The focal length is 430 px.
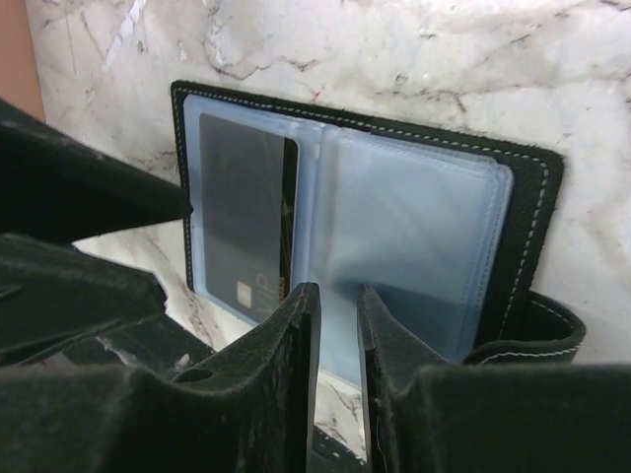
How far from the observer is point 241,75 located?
0.557 ft

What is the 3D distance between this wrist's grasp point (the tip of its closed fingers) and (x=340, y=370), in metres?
0.04

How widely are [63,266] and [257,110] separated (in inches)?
3.24

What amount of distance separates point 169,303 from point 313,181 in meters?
0.15

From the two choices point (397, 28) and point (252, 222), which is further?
point (252, 222)

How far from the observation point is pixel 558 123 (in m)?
0.10

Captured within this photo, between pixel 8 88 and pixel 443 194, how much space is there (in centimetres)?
27.1

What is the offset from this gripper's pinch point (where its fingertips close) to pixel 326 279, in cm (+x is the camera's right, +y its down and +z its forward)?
(-0.3, -0.4, 1.1)

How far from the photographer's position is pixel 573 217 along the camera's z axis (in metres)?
0.11

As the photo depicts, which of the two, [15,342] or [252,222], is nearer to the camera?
[15,342]

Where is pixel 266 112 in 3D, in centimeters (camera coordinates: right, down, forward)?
(-1.8, -4.5, 15.9)

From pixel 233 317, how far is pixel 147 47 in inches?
5.26

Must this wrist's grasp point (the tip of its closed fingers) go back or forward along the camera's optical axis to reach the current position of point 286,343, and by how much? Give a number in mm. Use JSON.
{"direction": "back", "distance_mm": 55}

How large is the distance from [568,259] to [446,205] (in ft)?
0.12

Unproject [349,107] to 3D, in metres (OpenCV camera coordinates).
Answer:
(0.012, -0.043, 0.143)

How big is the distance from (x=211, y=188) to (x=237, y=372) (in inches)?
4.82

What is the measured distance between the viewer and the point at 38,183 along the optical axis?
0.519 feet

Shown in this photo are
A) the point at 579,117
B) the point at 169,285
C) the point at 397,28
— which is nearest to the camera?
the point at 579,117

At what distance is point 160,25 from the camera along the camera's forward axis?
0.19 metres

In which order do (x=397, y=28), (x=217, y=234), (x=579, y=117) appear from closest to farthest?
(x=579, y=117), (x=397, y=28), (x=217, y=234)

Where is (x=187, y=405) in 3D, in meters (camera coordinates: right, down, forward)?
(-0.013, 0.017, 0.044)

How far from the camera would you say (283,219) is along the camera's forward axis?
16.3 centimetres

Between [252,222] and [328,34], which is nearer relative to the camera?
[328,34]

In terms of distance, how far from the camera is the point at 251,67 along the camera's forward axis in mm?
165

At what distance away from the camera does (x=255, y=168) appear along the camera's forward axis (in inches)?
6.51

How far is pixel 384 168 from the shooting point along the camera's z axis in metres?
0.13

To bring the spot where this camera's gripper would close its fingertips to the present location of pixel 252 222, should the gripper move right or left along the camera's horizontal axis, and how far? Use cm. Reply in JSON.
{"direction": "left", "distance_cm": 3.3}
